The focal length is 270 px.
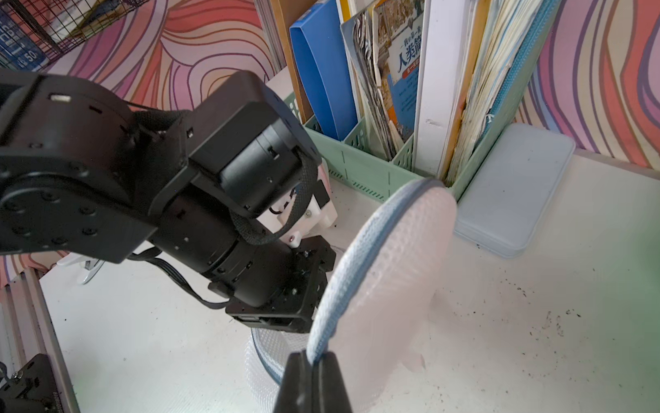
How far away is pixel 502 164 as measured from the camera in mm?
407

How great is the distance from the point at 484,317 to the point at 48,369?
612mm

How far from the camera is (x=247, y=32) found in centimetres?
67.3

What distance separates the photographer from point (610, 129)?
420 mm

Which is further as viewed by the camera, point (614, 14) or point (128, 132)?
point (614, 14)

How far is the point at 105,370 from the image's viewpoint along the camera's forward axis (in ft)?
1.23

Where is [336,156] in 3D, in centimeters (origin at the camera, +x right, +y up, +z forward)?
(0.8, 7.4, 44.3)

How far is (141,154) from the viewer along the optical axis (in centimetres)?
17.1

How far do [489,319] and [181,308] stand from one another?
42.3 centimetres

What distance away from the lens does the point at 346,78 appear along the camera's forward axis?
1.283ft

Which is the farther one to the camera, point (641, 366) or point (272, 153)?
point (641, 366)

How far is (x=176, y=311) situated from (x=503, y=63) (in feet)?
1.66

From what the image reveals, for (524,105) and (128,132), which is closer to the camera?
(128,132)

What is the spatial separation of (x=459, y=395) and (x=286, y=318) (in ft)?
0.69

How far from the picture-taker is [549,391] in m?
0.28

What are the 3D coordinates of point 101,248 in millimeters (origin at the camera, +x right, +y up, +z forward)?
(-127, -22, 147)

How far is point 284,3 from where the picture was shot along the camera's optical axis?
0.32 metres

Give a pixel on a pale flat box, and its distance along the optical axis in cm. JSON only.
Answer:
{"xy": [512, 192], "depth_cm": 38.1}
